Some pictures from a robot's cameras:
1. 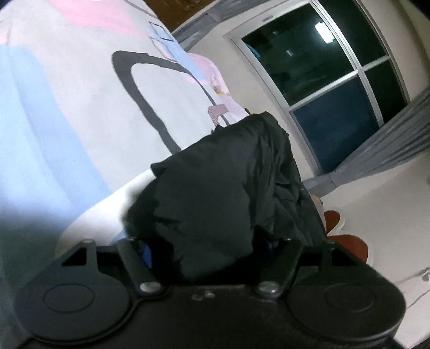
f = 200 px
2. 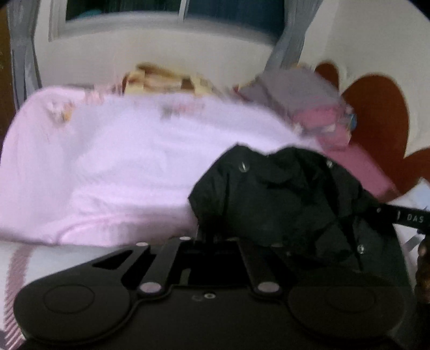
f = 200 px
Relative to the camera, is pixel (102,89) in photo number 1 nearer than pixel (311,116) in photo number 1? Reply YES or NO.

YES

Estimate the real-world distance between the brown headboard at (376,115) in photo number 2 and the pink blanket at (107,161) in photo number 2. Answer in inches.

55.1 inches

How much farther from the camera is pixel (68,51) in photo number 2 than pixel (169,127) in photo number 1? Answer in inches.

22.9 inches

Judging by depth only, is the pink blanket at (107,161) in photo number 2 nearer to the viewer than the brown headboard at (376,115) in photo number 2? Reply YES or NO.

YES

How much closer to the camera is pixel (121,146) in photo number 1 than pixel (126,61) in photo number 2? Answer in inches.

33.8 inches

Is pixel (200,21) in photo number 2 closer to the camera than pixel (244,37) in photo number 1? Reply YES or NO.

YES

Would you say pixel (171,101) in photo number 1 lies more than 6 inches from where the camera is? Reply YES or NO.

YES

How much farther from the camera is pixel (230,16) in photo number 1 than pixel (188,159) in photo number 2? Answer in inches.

35.9 inches

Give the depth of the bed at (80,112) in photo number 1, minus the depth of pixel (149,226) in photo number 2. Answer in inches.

-3.4 inches

